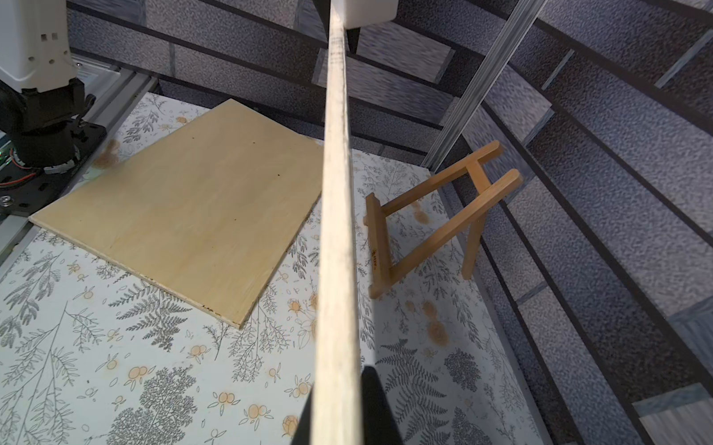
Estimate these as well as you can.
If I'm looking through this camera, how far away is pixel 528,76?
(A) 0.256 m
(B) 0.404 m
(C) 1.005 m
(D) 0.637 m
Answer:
D
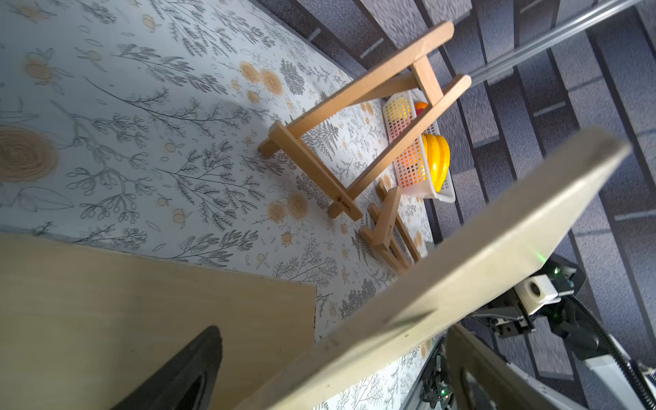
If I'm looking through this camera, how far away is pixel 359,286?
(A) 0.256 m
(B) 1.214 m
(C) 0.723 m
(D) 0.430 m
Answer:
D
